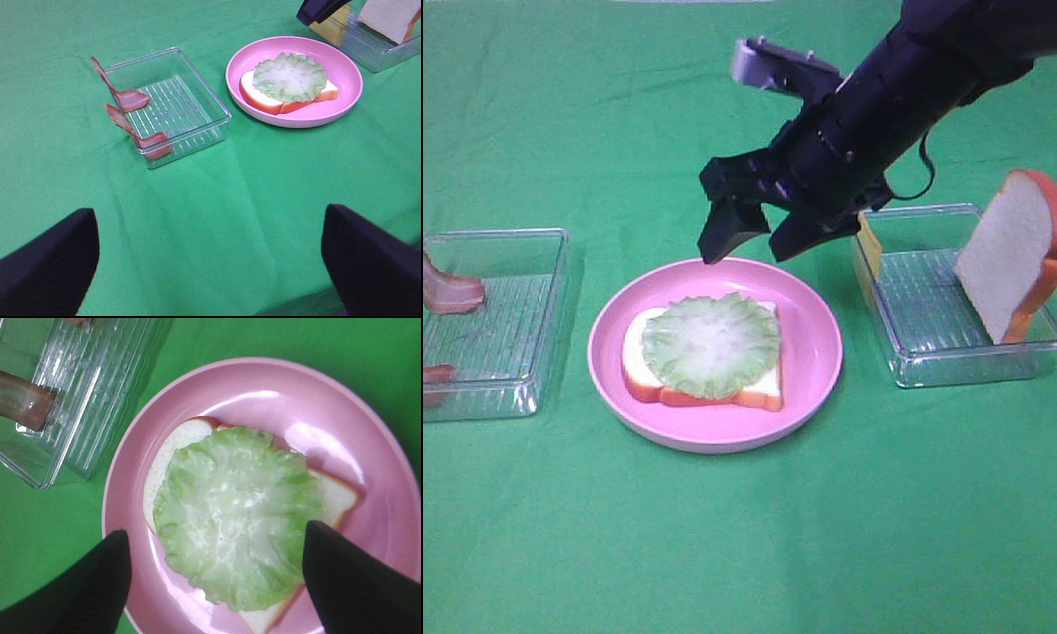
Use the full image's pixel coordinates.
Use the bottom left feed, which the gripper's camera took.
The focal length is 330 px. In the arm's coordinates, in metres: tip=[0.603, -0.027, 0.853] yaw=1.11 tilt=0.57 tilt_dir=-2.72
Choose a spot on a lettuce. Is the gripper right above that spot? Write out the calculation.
Lettuce: at (239, 513)
Where the gripper would land: (273, 513)
Gap right in the image ≈ -0.022 m
Gap up in the image ≈ -0.002 m
Image right, in the arm's axes = (cos(yaw), sin(yaw)) = (cos(1.11), sin(1.11)) = (0.445, 0.896)
Image up, in the arm's axes = (-sin(yaw), cos(yaw)) = (-0.896, 0.445)
Move = gap right * image right + gap up * image up = -0.022 * (0.445, 0.896) + (-0.002) * (-0.896, 0.445) = (-0.008, -0.021) m
New position = tip + move = (0.603, -0.027) + (-0.008, -0.021) = (0.595, -0.048) m
Length of the move = sqrt((-0.008)^2 + (-0.021)^2) = 0.022 m
Lined up (within 0.02 m)? 0.022 >= 0.02, so no
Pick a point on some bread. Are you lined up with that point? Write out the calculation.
Bread: at (328, 494)
Where the gripper would land: (273, 513)
Gap right in the image ≈ 0.032 m
Gap up in the image ≈ 0.012 m
Image right, in the arm's axes = (cos(yaw), sin(yaw)) = (cos(1.11), sin(1.11)) = (0.445, 0.896)
Image up, in the arm's axes = (-sin(yaw), cos(yaw)) = (-0.896, 0.445)
Move = gap right * image right + gap up * image up = 0.032 * (0.445, 0.896) + 0.012 * (-0.896, 0.445) = (0.003, 0.034) m
New position = tip + move = (0.603, -0.027) + (0.003, 0.034) = (0.606, 0.007) m
Length of the move = sqrt(0.003^2 + 0.034^2) = 0.034 m
Lined up (within 0.02 m)? 0.034 >= 0.02, so no
